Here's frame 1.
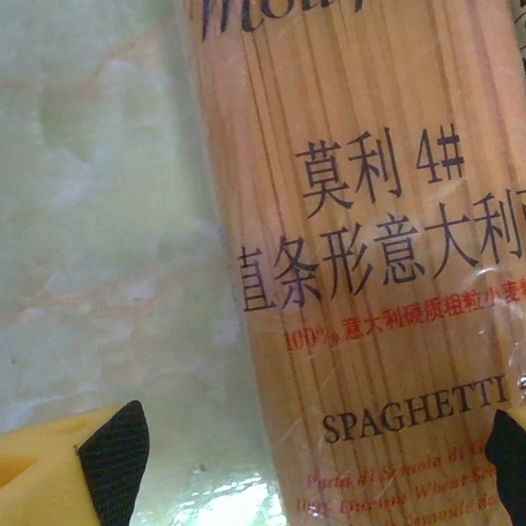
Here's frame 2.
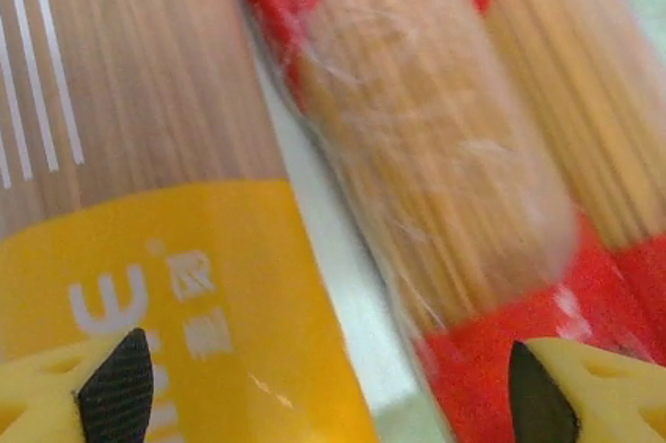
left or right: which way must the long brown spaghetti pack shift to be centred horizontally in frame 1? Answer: Left.
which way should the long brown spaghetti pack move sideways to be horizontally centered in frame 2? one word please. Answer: Left.
